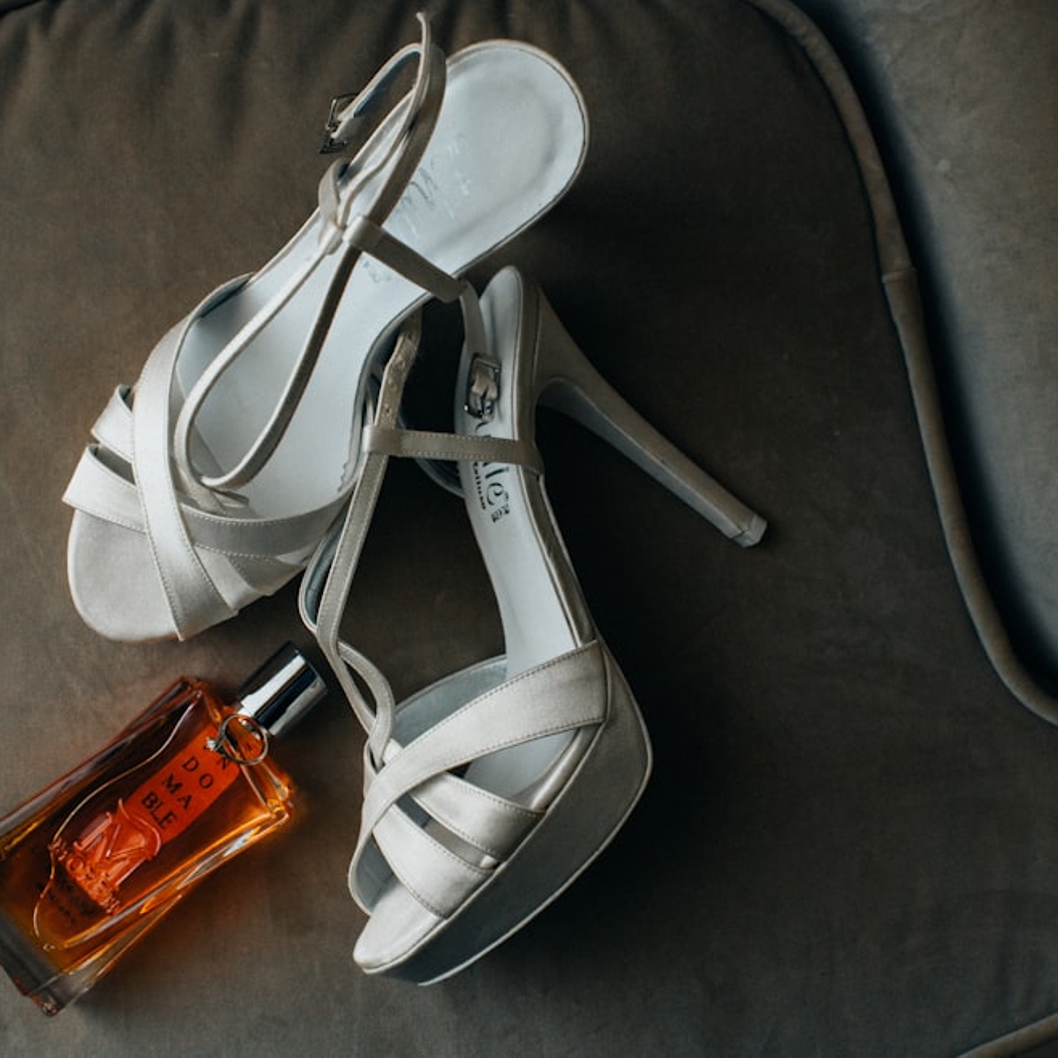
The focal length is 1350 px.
How wide does the white high heel sandal @ <523, 708> measure, in cm? No need to be exact.
Answer:
roughly 10 cm
Length of the white high heel sandal @ <523, 708> (longest side), in cm? No need to be exact.
Answer:
roughly 22 cm
